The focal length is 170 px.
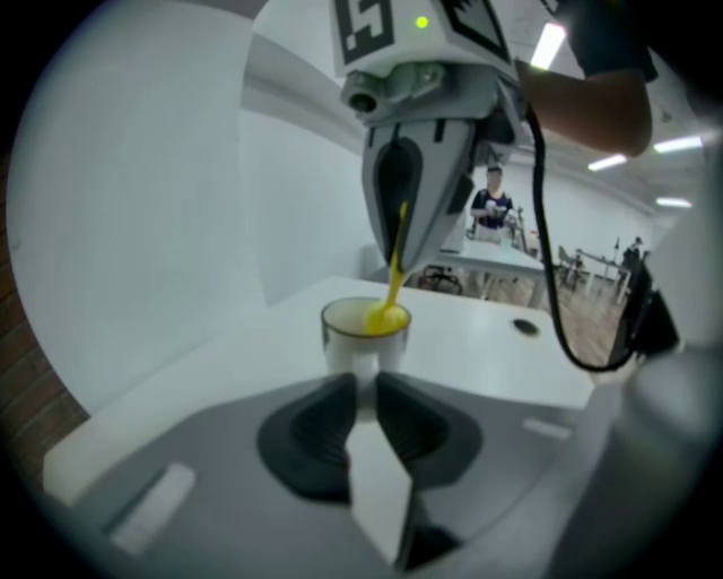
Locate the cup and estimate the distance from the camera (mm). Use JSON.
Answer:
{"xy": [359, 326], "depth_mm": 164}

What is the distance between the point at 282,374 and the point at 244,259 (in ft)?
0.757

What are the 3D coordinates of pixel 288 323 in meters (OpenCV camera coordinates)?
(-0.136, 0.064, 0.296)

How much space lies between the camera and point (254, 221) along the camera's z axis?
1.478ft

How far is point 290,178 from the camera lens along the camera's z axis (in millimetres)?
523

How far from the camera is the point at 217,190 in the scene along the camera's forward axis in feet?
0.705

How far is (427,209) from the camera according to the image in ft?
0.279

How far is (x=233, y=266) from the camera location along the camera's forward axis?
0.890ft

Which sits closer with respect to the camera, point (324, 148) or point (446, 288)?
point (324, 148)

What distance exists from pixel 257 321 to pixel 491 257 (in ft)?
3.603

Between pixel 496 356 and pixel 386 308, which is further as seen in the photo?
pixel 496 356

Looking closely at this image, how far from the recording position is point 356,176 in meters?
0.877

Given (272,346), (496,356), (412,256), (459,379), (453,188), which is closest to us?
(453,188)

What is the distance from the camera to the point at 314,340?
0.832 feet

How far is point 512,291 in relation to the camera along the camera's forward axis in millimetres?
2187

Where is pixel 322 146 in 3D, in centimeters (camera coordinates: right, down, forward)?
(-17.5, -62.6, 60.9)

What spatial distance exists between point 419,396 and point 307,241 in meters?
0.688

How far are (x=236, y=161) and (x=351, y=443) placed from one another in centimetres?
44.1
